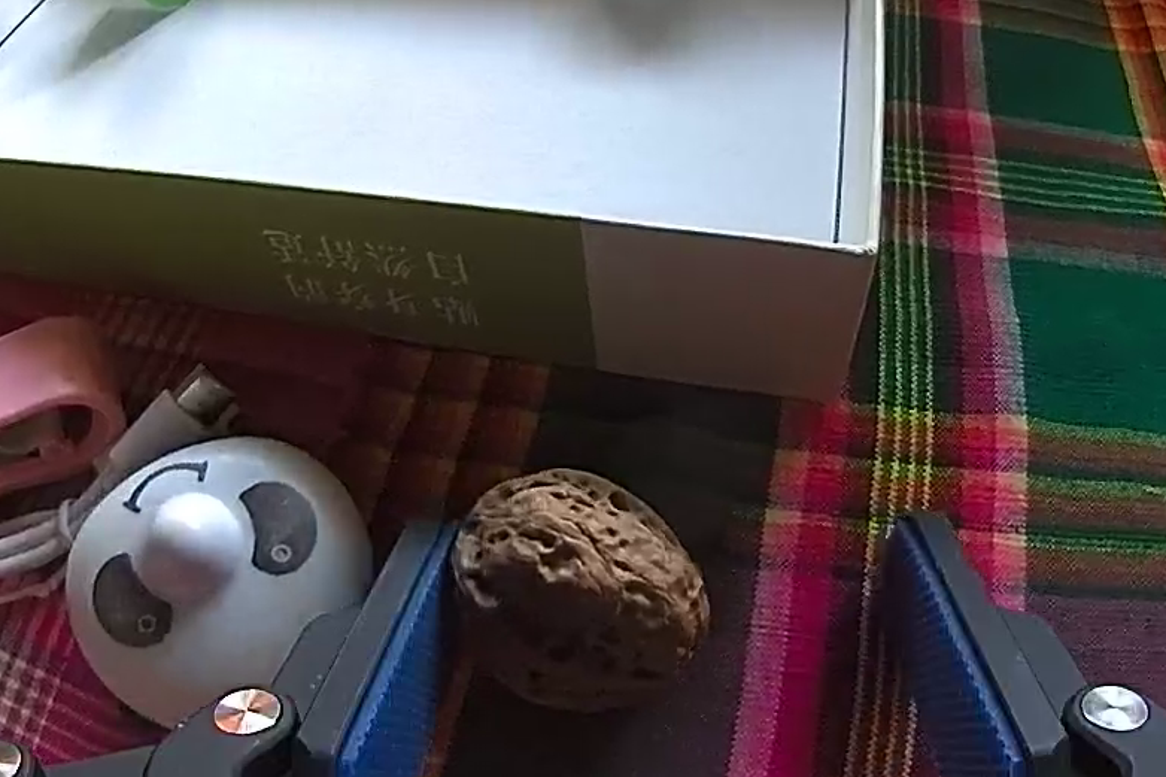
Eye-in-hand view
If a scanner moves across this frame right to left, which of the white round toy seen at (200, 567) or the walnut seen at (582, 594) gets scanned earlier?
the walnut
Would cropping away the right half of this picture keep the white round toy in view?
yes
